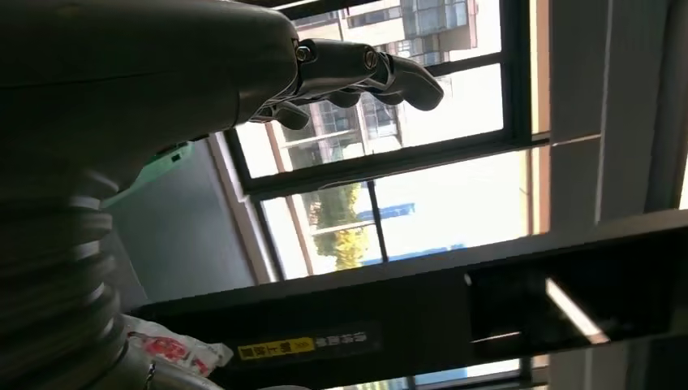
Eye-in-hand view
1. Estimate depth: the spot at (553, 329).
41.6 cm.
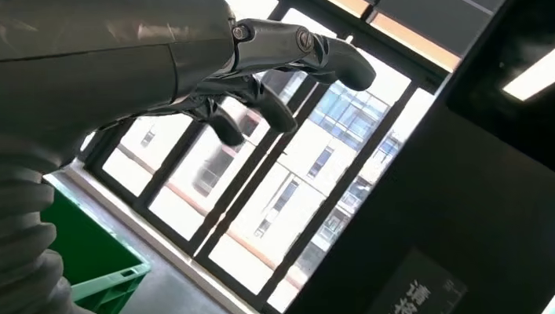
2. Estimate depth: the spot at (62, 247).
41.9 cm.
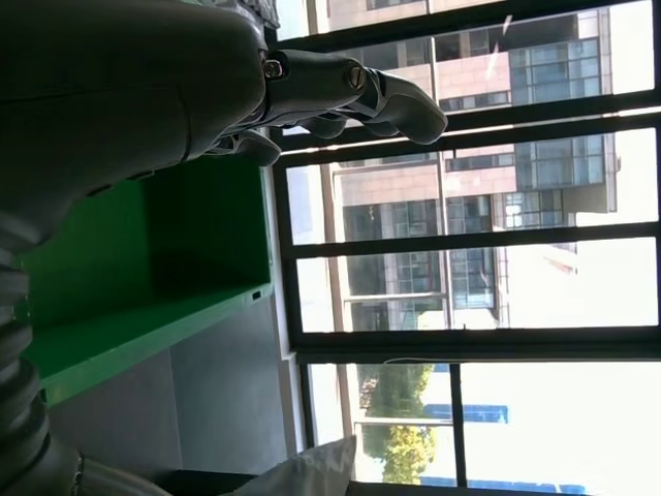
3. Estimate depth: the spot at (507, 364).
239.0 cm.
